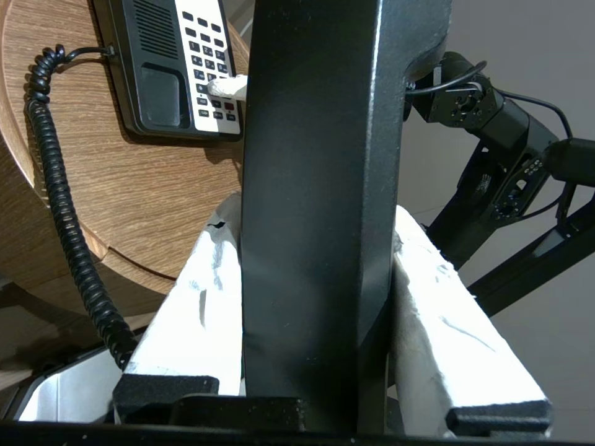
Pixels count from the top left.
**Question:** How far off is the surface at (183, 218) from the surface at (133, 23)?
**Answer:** ~18.7 cm

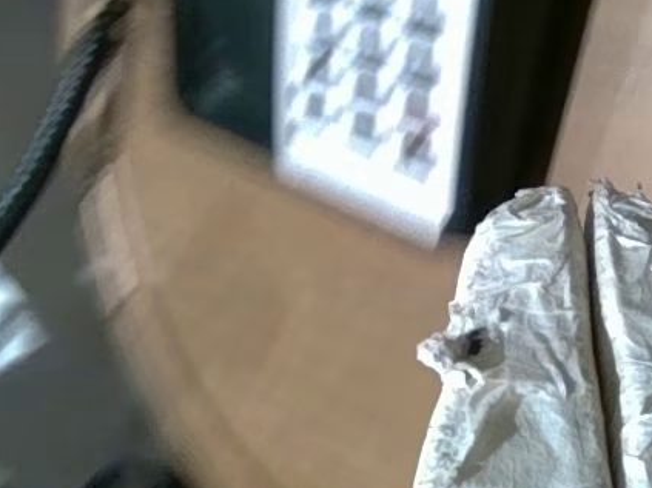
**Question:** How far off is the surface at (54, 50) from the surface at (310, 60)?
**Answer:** ~49.0 cm

